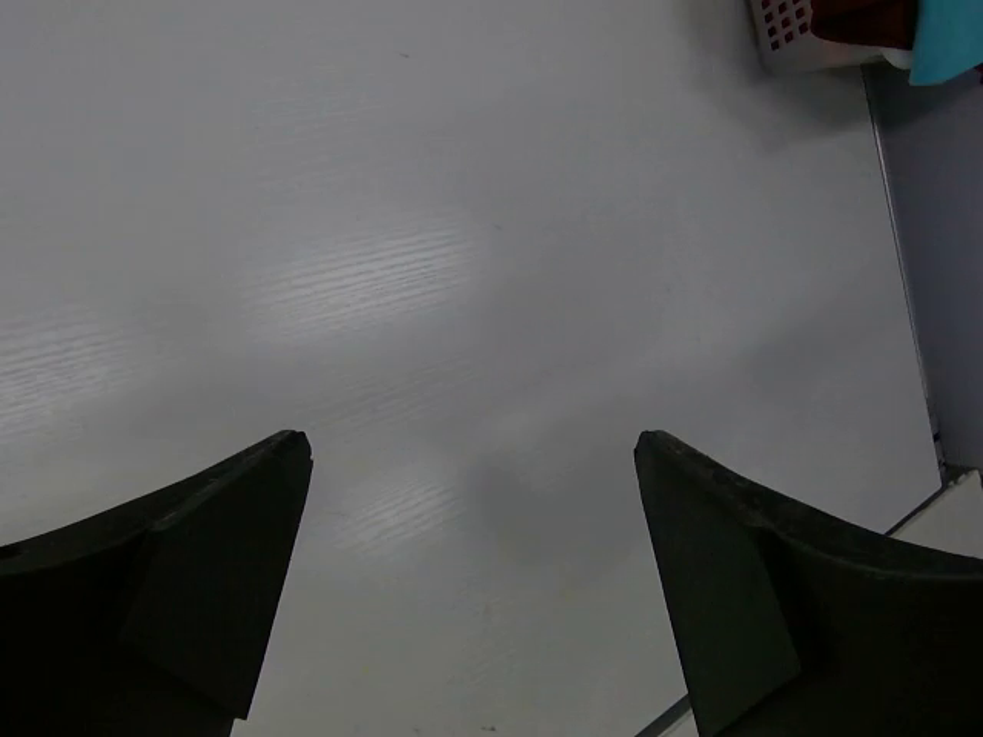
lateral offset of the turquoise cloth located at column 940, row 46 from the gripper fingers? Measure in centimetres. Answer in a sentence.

Lining my fingers up with the turquoise cloth located at column 940, row 46 takes a sideways move of 28.4 centimetres to the right.

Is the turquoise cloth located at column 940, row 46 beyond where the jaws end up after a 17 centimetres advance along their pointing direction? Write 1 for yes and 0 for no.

1

